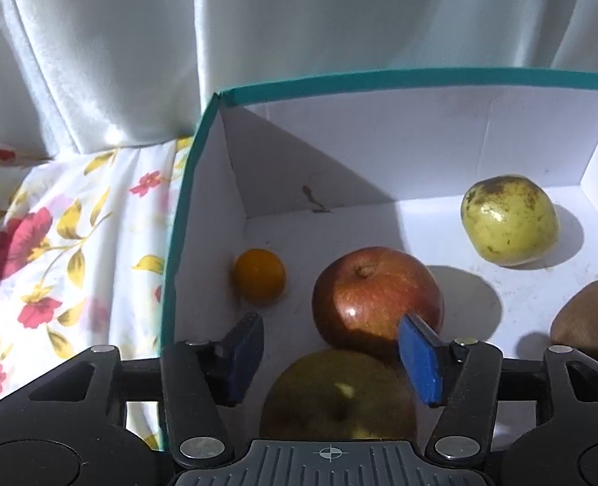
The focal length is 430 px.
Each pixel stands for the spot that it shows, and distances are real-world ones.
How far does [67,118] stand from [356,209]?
10.97 inches

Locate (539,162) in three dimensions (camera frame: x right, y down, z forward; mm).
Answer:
(179, -59, 284)

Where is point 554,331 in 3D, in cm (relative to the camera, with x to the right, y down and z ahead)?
(14.0, 5.2, 20.7)

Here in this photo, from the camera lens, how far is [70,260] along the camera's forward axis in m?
0.30

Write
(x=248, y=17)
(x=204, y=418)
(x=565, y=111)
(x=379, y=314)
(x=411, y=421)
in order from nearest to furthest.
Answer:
(x=204, y=418) → (x=411, y=421) → (x=379, y=314) → (x=565, y=111) → (x=248, y=17)

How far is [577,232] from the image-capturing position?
10.64 inches

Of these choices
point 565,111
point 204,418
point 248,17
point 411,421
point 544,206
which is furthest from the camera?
point 248,17

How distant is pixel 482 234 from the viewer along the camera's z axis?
9.38 inches

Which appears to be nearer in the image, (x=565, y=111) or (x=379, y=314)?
(x=379, y=314)

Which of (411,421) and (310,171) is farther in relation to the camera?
(310,171)

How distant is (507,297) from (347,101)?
156 millimetres

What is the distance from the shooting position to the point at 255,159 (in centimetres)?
27.3

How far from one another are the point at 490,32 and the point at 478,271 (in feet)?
0.74

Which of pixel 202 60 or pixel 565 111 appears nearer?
pixel 565 111

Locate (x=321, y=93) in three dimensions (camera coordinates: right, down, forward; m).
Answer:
(0.012, -0.086, 0.239)

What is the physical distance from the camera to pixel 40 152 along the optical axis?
408 millimetres

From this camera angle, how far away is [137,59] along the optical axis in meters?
0.31

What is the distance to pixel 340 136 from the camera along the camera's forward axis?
26.3 cm

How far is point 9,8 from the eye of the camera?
275 mm

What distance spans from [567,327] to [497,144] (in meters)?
0.14

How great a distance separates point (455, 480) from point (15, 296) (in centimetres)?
33.5

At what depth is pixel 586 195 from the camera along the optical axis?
292 mm

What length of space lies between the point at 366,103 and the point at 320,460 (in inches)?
8.73
